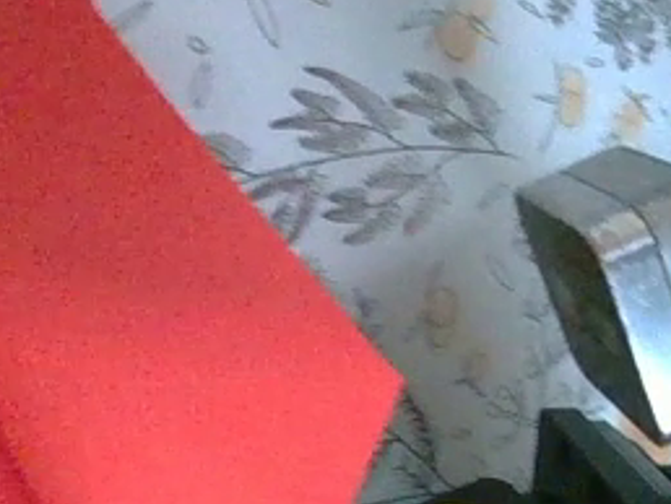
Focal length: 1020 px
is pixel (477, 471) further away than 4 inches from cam yep
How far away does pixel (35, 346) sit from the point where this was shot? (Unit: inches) 5.3
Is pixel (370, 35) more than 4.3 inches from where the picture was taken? yep
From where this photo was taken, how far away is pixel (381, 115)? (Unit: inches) 8.3
